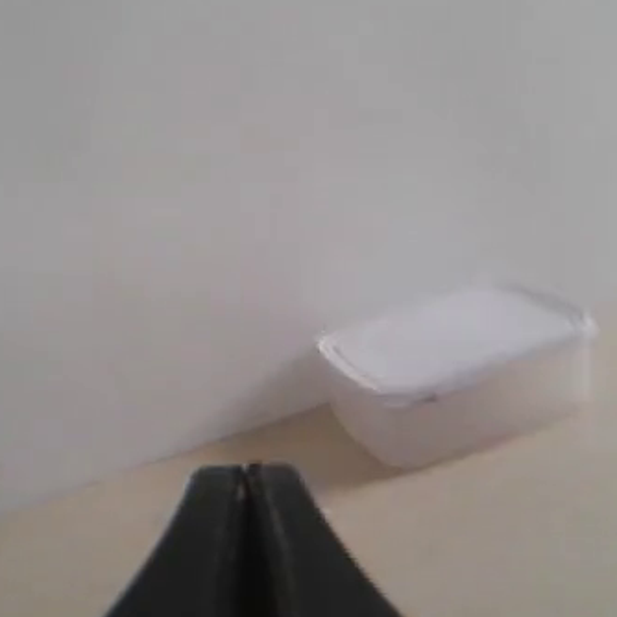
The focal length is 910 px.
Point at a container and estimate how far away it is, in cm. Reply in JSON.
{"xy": [460, 372], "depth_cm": 62.7}
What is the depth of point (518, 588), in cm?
51.3
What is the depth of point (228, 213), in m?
0.682
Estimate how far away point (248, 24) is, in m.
0.639
